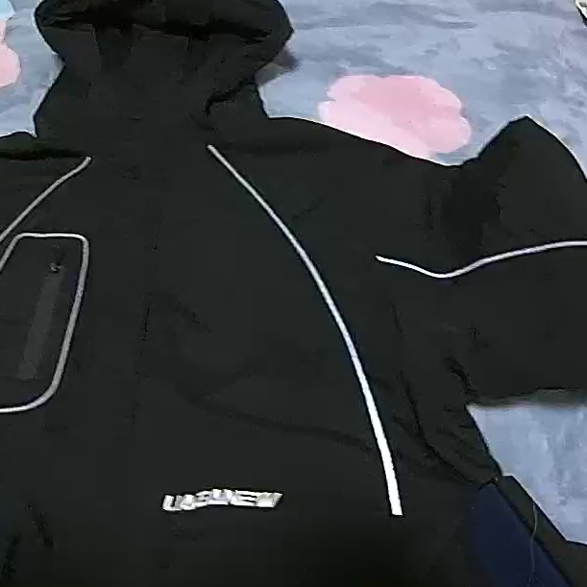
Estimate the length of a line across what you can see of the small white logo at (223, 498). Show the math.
True size ≈ 7.8 cm
Edge pixels: (162, 501), (282, 497)
Apparent size = sqrt((282 - 162)^2 + (501 - 497)^2) = 120 px
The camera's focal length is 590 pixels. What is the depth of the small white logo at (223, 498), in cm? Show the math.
Distance = focal length * true size / apparent size = 590 * 7.8 / 120 = 38.4 cm
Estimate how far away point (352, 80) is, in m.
0.62
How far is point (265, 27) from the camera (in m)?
0.58
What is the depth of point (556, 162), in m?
0.41
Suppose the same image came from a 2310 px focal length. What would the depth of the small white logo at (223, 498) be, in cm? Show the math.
Distance = focal length * true size / apparent size = 2310 * 7.8 / 120 = 150.2 cm
